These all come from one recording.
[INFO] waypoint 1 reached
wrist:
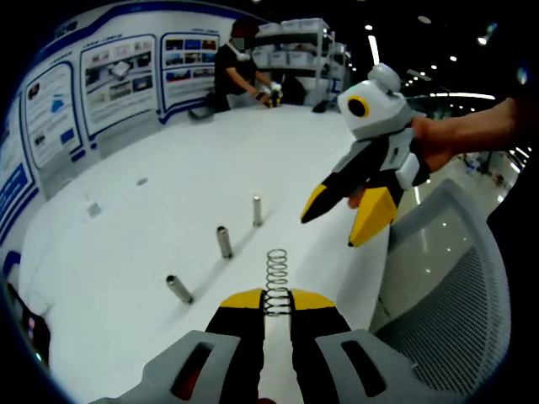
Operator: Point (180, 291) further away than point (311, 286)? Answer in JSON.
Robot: {"value": false}
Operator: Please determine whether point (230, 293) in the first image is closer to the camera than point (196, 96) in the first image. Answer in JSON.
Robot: {"value": true}
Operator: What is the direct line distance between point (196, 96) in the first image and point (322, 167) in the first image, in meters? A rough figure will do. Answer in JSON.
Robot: {"value_m": 2.36}
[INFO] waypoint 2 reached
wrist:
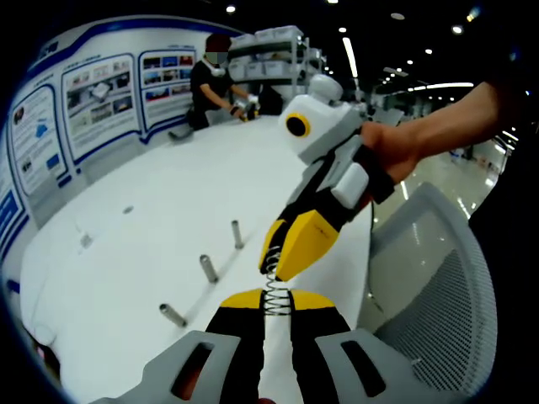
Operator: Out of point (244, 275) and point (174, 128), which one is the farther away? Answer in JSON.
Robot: {"value": "point (174, 128)"}
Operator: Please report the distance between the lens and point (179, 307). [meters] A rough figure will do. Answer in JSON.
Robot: {"value_m": 0.21}
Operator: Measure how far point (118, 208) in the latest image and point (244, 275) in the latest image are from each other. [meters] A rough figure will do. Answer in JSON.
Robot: {"value_m": 0.47}
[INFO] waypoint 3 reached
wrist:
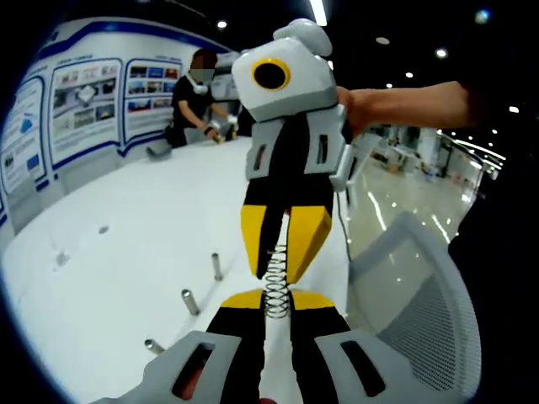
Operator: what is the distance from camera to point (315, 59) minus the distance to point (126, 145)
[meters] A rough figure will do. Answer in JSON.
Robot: {"value_m": -1.46}
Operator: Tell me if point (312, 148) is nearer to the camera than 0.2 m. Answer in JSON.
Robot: {"value": true}
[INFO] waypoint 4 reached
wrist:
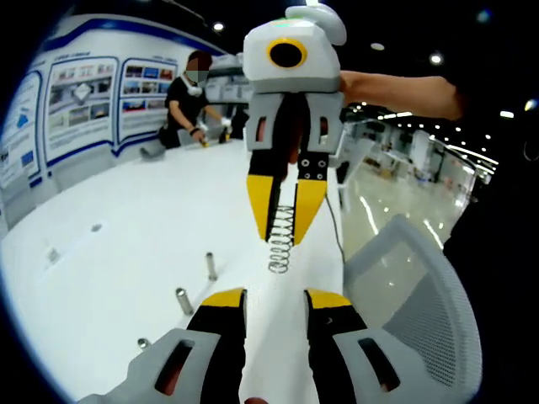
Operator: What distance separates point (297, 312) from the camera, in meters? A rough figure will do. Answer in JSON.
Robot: {"value_m": 0.24}
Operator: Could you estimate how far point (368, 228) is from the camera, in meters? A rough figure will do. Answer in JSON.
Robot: {"value_m": 2.03}
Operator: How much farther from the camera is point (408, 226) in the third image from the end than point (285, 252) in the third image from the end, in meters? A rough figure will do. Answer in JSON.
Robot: {"value_m": 0.14}
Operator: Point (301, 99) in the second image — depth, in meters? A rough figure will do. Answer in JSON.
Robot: {"value_m": 0.15}
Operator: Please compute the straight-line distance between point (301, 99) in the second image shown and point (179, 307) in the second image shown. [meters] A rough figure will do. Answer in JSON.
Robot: {"value_m": 0.31}
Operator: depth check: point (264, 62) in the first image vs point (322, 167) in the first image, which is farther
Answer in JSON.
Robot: {"value": "point (264, 62) in the first image"}
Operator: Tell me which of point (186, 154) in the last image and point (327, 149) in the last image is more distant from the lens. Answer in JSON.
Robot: {"value": "point (186, 154) in the last image"}
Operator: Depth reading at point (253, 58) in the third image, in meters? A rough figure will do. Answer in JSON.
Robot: {"value_m": 0.09}
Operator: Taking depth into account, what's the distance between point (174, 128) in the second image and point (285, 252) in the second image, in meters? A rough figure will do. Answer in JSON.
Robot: {"value_m": 2.63}
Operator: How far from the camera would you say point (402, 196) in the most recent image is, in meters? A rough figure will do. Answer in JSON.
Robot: {"value_m": 3.34}
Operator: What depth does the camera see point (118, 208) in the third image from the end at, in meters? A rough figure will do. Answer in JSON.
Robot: {"value_m": 0.41}
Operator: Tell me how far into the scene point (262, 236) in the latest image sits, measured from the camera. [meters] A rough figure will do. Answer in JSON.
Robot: {"value_m": 0.13}
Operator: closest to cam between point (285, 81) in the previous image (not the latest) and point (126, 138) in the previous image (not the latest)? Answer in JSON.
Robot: {"value": "point (285, 81) in the previous image (not the latest)"}
